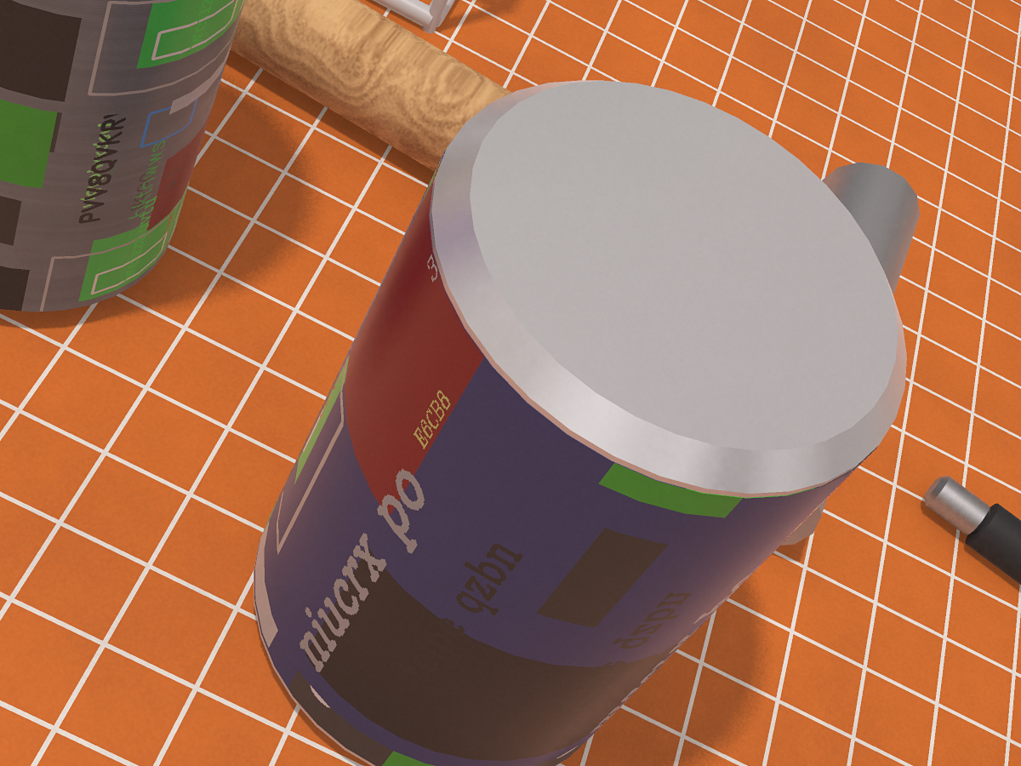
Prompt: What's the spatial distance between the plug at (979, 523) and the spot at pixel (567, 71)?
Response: It comes to 0.157 m.

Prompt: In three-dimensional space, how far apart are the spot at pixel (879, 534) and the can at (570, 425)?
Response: approx 0.178 m

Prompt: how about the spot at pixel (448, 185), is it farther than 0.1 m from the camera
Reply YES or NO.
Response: YES

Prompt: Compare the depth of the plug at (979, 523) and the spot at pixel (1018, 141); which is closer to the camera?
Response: The plug at (979, 523).

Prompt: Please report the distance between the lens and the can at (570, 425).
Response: Around 0.195 m.

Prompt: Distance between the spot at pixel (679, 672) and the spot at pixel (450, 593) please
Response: About 0.097 m apart.

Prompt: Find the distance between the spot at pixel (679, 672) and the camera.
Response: 0.311 m or so.

